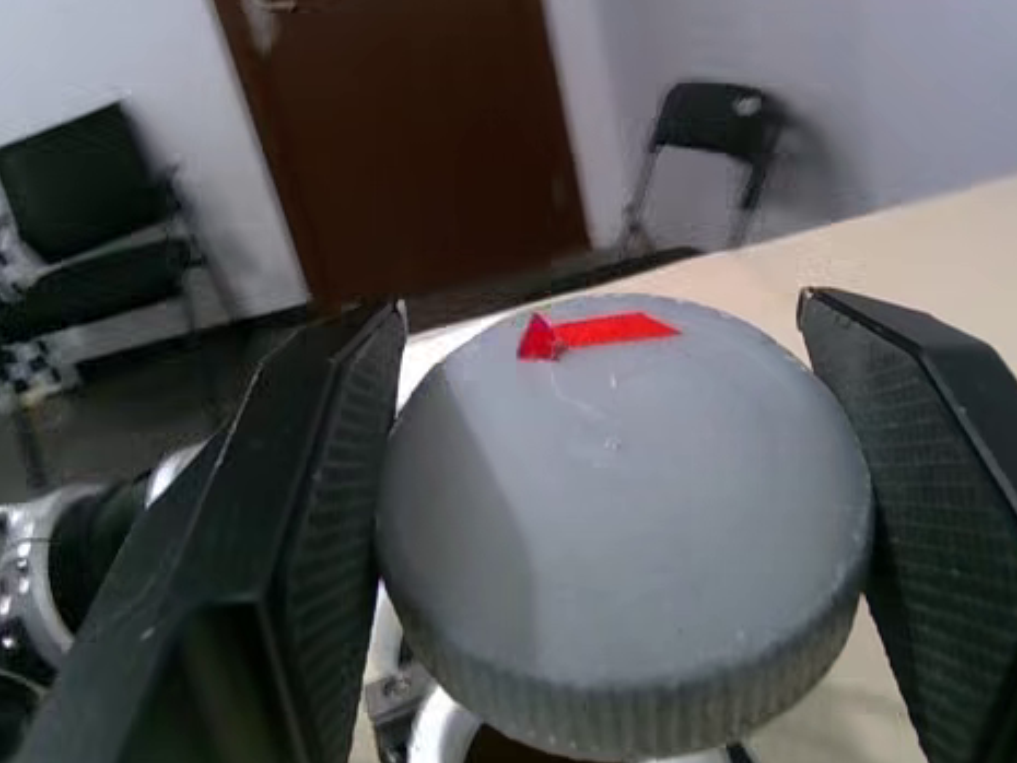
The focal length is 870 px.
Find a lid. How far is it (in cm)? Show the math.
Pixel: (622, 512)
Edges: (381, 498), (867, 559)
Apparent size = √((867 − 381)² + (559 − 498)²) = 490 px
Real size ≈ 4.3 cm
Distance from the camera = focal length × real size / apparent size = 870 × 4.3 / 490 = 7.6 cm
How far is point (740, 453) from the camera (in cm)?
7.9
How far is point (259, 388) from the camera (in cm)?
7.3
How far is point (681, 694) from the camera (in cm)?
6.5
